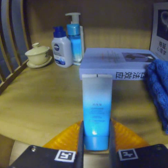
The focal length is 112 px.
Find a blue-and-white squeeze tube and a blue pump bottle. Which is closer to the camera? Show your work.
Blue-and-white squeeze tube: at (97, 106), depth ≈ 12.3 cm
Blue pump bottle: at (75, 38), depth ≈ 29.2 cm
Comparison: 12.3 < 29.2
Answer: blue-and-white squeeze tube
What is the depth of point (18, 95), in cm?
22.1
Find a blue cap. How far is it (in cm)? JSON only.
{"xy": [60, 34], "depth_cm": 26.7}
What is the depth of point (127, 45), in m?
0.378
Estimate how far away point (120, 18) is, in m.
0.314
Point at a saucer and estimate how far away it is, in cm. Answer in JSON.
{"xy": [40, 65], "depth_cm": 32.3}
